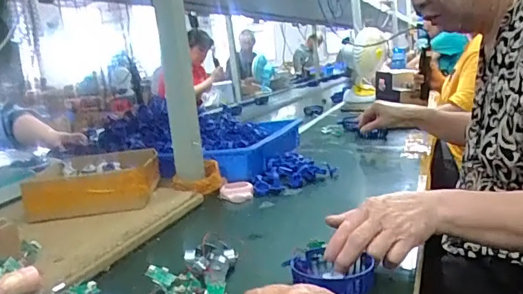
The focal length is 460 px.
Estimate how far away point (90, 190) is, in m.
0.810
